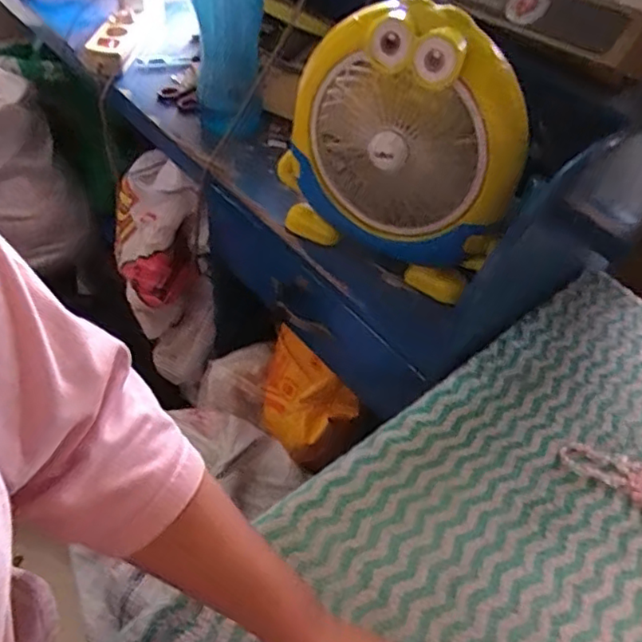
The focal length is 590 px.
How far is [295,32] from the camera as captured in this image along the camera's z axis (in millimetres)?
843

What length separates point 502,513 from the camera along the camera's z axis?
0.487 m

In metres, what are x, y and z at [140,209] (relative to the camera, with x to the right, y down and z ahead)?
(-0.260, -0.161, 0.866)

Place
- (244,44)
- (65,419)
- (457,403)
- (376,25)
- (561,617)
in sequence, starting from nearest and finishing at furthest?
(65,419) < (561,617) < (376,25) < (457,403) < (244,44)

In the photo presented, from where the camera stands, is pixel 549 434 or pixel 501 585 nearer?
pixel 501 585

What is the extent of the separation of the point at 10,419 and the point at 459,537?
339mm

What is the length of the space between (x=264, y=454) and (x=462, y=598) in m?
0.386

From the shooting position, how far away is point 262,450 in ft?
2.575

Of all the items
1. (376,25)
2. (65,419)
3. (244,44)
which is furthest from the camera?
(244,44)

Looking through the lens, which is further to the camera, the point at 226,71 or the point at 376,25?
the point at 226,71

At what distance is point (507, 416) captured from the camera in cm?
54.4

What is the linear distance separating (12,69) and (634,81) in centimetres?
96.5

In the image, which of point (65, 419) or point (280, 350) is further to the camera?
point (280, 350)

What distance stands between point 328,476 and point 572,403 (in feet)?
0.796

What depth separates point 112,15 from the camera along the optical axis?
0.874m

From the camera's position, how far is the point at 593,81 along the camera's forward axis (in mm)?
553

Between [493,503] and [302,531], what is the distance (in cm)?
16.0

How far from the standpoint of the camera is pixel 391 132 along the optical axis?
0.547 metres

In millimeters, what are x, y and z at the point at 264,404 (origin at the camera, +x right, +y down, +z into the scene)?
(-88, 131, 931)

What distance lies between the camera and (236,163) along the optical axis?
774 mm

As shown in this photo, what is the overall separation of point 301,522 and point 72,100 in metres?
0.861

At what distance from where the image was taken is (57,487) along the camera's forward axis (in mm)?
339

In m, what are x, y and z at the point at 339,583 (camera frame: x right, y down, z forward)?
(0.014, 0.199, 0.450)
